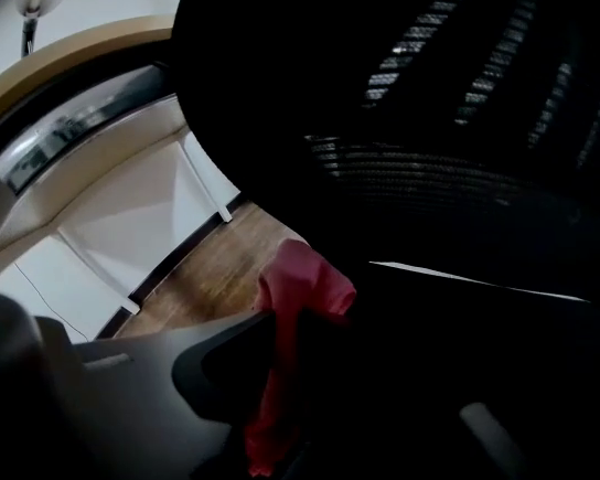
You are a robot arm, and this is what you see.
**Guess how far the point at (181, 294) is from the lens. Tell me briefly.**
79.3 cm or so.

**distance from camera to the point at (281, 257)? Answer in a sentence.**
It's roughly 12.8 cm from the lens.

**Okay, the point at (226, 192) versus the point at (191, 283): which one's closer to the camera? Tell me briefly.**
Looks like the point at (191, 283).

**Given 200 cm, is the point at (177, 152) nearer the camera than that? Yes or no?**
Yes

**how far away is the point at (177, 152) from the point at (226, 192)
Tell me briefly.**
Roughly 47.2 cm.

